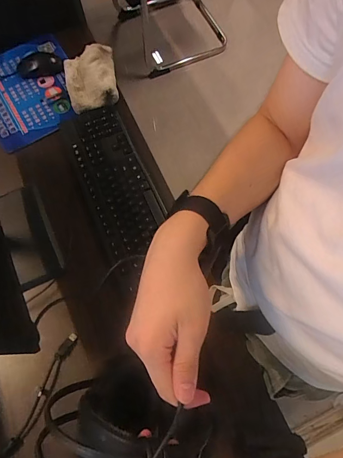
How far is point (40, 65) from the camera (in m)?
0.794
